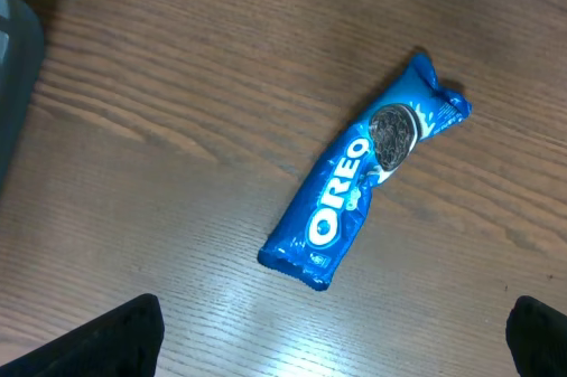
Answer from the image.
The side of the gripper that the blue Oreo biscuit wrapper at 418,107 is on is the right.
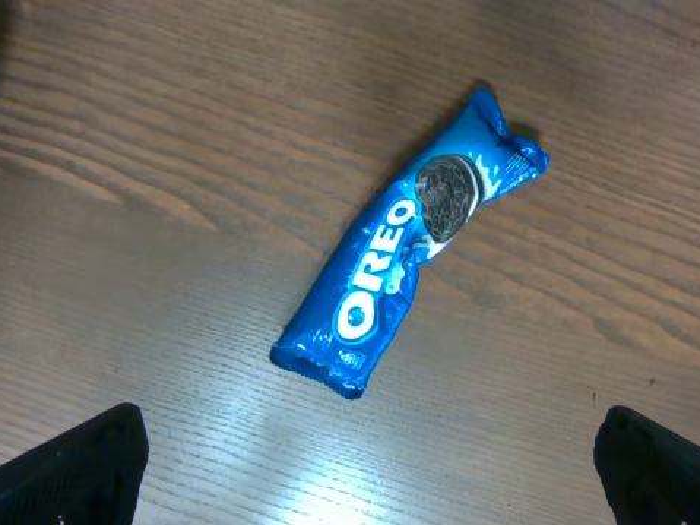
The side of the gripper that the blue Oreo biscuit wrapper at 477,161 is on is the right.
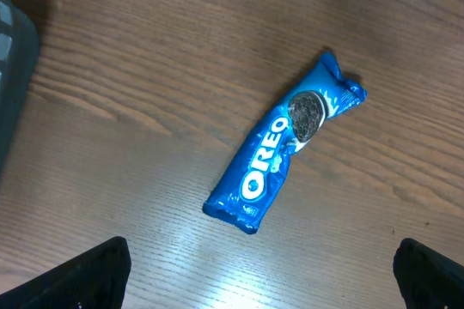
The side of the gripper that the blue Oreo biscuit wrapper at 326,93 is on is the right.
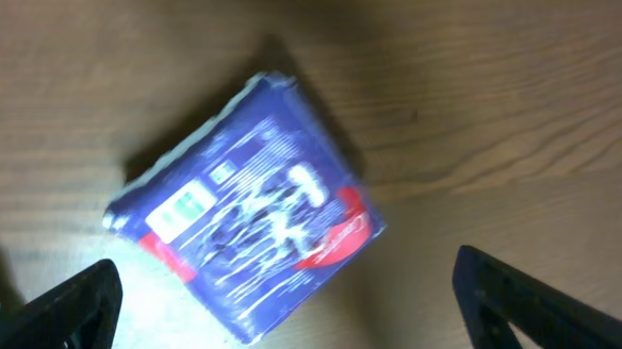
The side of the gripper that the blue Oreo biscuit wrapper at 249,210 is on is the left.
